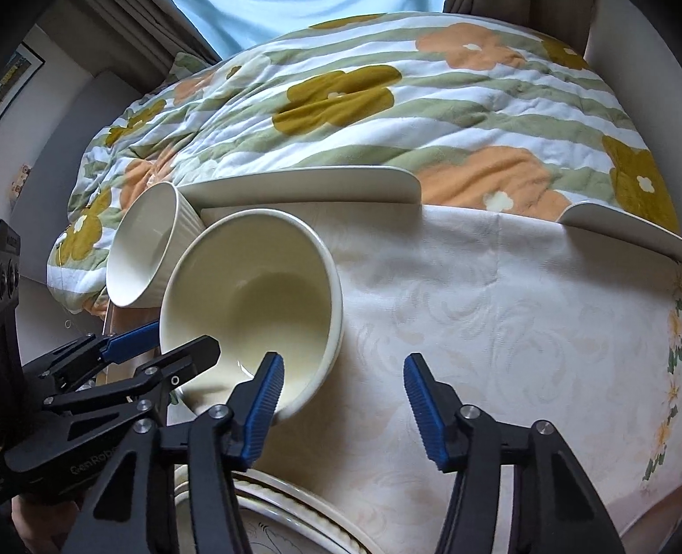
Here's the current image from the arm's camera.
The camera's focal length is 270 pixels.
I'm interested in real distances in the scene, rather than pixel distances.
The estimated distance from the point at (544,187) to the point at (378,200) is 35.5 centimeters.
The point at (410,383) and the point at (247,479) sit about 11.1 centimeters from each other.
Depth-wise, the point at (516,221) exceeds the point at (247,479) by 2.8 centimeters.
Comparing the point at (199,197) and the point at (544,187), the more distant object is the point at (544,187).
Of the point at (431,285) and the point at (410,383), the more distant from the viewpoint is the point at (431,285).
